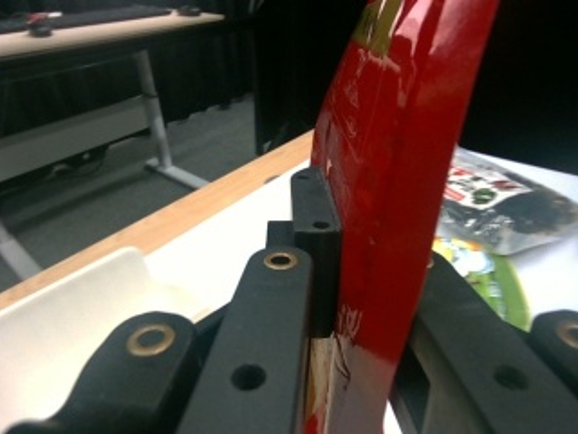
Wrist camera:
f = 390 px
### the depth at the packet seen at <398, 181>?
6 centimetres.

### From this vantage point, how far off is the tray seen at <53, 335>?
27 centimetres.

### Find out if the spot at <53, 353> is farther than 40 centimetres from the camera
No.

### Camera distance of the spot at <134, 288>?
30 centimetres.

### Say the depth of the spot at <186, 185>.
188 centimetres.

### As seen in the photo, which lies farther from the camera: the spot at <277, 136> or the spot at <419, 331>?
The spot at <277, 136>.

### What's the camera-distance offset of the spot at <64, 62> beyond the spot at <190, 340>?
96 centimetres.

